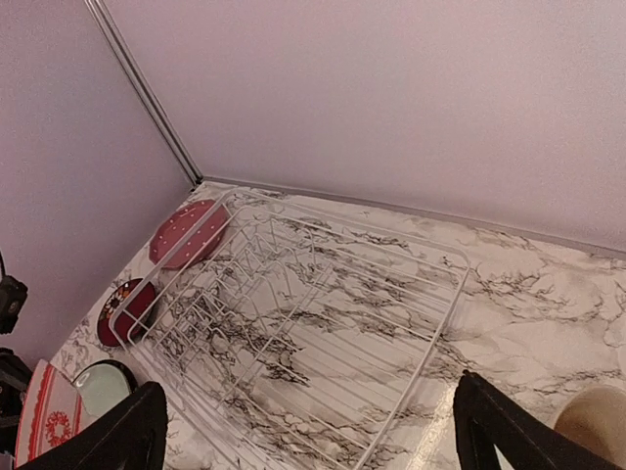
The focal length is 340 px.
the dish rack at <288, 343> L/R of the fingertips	left
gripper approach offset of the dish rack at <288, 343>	280 millimetres
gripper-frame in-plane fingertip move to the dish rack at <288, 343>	23 millimetres to the left, 251 millimetres down
